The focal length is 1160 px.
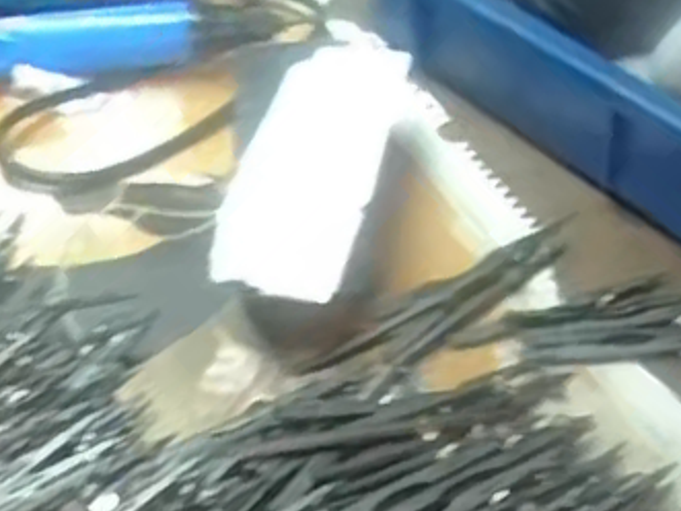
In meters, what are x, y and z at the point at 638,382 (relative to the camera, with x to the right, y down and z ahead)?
(0.125, 0.053, 0.480)

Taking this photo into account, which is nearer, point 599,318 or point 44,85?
point 599,318

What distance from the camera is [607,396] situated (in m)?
0.476

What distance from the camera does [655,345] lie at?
0.489 metres

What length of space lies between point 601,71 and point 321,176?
0.135m

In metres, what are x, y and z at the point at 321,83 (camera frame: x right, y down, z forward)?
(-0.009, -0.085, 0.573)

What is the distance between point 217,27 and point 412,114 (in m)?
0.121

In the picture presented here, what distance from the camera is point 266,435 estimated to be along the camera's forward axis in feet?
1.417

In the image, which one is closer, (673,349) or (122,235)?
(673,349)

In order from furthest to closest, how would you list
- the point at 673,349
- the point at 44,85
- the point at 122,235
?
the point at 44,85, the point at 122,235, the point at 673,349

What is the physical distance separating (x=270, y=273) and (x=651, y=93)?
18.0cm

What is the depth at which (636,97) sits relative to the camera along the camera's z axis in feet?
1.635

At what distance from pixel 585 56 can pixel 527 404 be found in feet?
0.537

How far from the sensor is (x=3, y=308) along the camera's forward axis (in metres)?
0.484

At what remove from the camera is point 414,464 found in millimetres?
420

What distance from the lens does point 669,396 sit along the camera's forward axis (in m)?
0.475

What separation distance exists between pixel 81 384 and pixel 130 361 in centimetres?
2.4

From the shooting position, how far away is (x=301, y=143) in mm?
540

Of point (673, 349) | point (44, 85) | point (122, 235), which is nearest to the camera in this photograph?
point (673, 349)

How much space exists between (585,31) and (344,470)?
0.844ft

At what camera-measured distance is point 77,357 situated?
489 mm

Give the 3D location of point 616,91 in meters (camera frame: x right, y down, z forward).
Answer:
(0.124, -0.073, 0.508)

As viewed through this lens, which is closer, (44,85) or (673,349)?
(673,349)
